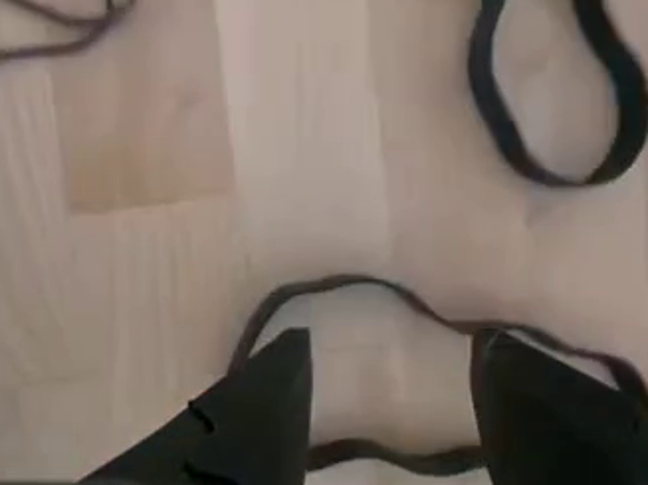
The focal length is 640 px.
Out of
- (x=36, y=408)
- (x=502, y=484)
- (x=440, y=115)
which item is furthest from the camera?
(x=440, y=115)

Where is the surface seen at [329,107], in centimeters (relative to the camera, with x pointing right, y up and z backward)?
(0.2, 4.0, -19.3)

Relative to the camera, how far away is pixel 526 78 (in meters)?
0.21

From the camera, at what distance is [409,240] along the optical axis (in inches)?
7.88

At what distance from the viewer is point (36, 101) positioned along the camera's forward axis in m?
0.17

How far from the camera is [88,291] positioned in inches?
7.10

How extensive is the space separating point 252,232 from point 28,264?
2.46 inches

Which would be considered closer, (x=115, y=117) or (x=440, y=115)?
(x=115, y=117)

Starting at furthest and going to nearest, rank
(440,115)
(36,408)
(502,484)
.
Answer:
(440,115)
(36,408)
(502,484)

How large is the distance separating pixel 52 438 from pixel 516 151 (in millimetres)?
164

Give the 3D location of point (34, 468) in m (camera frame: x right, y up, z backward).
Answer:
(-0.081, -0.064, -0.179)

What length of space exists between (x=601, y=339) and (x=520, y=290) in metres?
0.04

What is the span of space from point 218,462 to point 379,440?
0.484 ft

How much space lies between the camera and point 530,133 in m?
0.21

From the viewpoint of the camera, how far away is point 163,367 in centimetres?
18.6

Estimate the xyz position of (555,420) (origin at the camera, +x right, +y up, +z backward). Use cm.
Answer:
(2.7, -2.1, -7.4)

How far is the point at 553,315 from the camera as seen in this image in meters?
0.21

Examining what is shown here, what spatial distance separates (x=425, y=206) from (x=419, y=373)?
5.3cm

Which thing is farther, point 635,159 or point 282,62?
point 635,159

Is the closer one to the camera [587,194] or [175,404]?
[175,404]

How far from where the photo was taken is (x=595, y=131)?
0.21 metres

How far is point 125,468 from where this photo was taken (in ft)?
0.20
